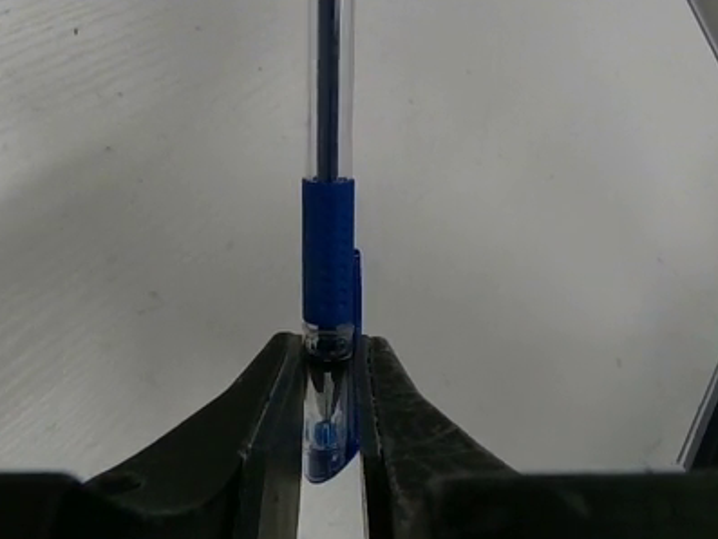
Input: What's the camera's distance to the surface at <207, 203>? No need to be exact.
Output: 25 centimetres from the camera.
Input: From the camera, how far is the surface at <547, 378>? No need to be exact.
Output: About 35 centimetres.
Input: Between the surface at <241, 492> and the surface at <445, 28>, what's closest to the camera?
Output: It looks like the surface at <241, 492> is nearer.
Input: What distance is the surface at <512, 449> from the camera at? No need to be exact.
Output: Estimated at 33 centimetres.
